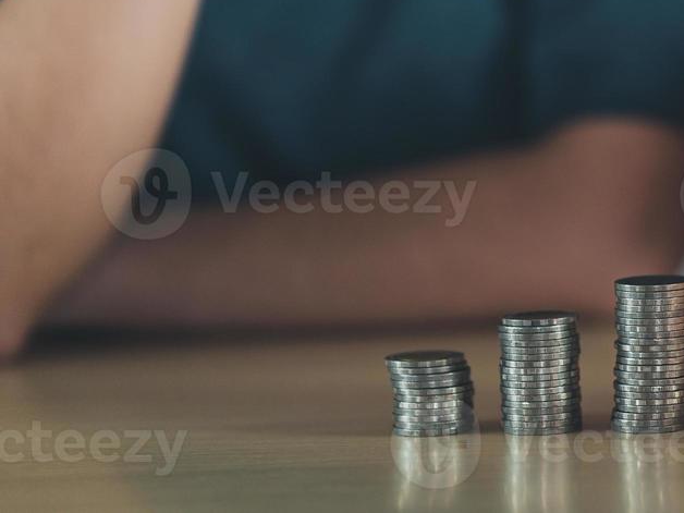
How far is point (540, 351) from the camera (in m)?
1.19
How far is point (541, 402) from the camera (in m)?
1.19
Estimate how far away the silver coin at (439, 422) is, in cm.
119.1
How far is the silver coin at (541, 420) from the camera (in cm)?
119.3
